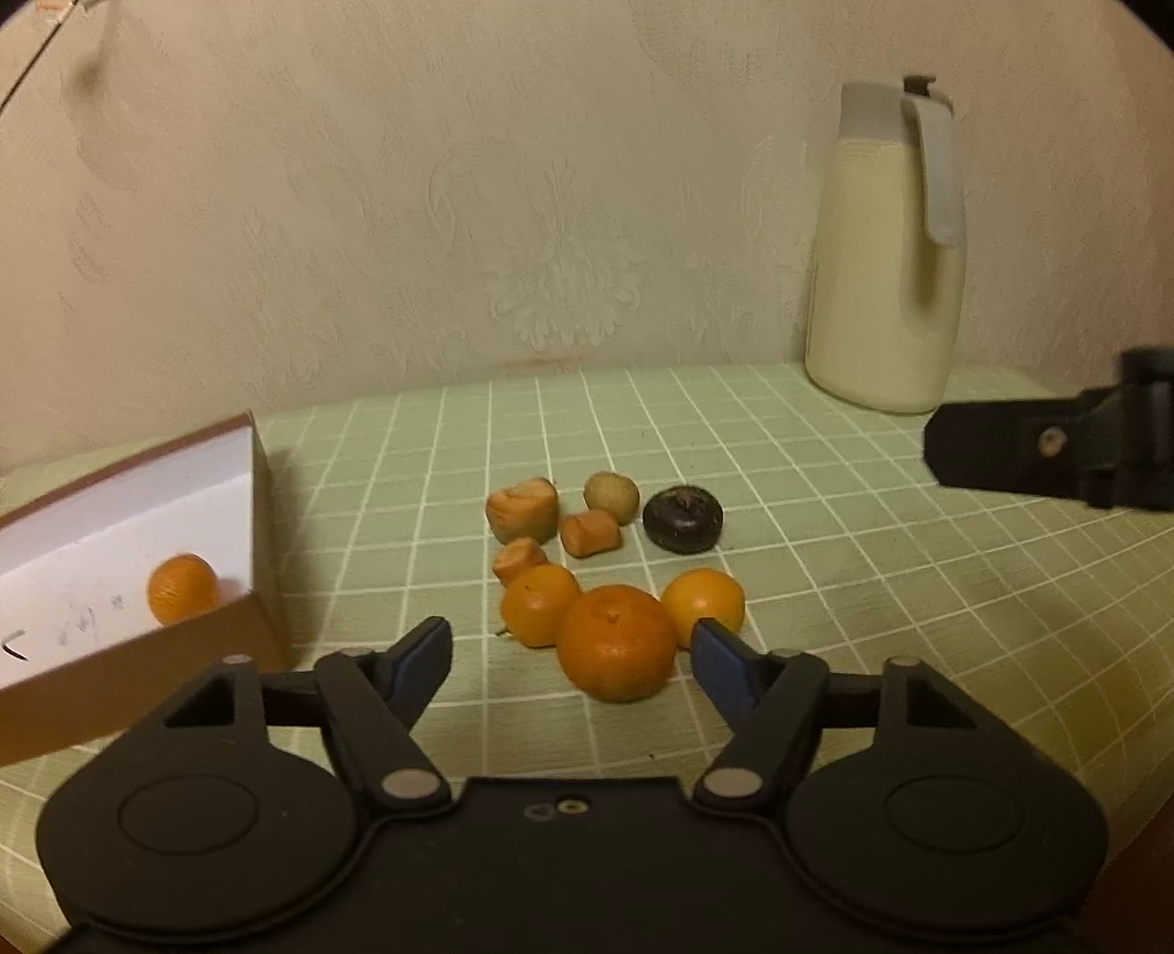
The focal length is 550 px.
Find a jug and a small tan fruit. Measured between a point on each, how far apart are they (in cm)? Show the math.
Jug: pixel (890, 236), depth ≈ 31.6 cm
Small tan fruit: pixel (523, 508), depth ≈ 26.3 cm
Offset in the image plane ≈ 31.7 cm
Depth offset = 31.6 − 26.3 = 5.3 cm
Total distance = √(offset in the image plane² + depth offset²) = √(31.7² + 5.3²) = 32.1 cm
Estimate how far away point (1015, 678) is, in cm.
17.4
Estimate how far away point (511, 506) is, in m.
0.263
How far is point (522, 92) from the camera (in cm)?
34.9
